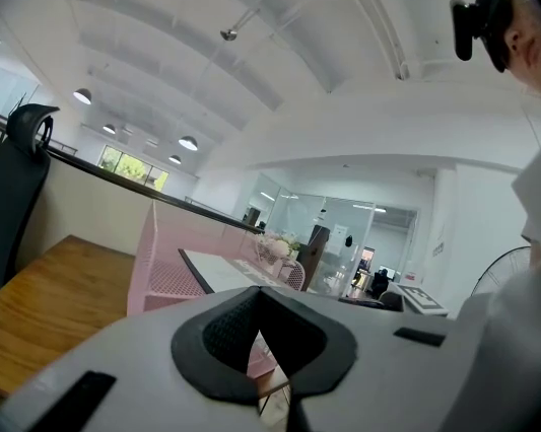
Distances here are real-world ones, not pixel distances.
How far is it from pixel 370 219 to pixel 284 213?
236.3 cm

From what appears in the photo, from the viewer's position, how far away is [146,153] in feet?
14.28

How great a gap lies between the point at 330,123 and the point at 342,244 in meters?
2.51

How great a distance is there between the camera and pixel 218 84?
2.61m

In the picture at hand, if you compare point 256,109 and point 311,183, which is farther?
point 311,183

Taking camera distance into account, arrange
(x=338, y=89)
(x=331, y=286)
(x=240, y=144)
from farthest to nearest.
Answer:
(x=240, y=144) → (x=331, y=286) → (x=338, y=89)

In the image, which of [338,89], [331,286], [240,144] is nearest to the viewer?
[338,89]

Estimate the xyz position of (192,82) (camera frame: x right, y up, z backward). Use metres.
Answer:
(-1.746, 3.075, -2.553)

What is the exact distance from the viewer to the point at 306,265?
1710mm

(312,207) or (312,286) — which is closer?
(312,286)

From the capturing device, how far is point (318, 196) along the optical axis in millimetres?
4031

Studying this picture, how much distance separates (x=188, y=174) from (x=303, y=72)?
17.203 ft

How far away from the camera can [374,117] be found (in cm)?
148.2

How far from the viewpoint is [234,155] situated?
3768 millimetres

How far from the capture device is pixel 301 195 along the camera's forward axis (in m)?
4.41

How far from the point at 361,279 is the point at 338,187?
3865 mm

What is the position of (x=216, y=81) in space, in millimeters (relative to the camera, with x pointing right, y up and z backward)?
(-1120, 2921, -2530)

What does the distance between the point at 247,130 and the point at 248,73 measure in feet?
5.10

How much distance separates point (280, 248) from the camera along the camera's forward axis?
575 millimetres

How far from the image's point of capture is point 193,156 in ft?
17.78

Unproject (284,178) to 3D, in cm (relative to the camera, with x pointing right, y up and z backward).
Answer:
(42.7, 109.6, -444.9)

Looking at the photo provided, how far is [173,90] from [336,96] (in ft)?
12.52

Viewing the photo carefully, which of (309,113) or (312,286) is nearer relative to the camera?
(309,113)
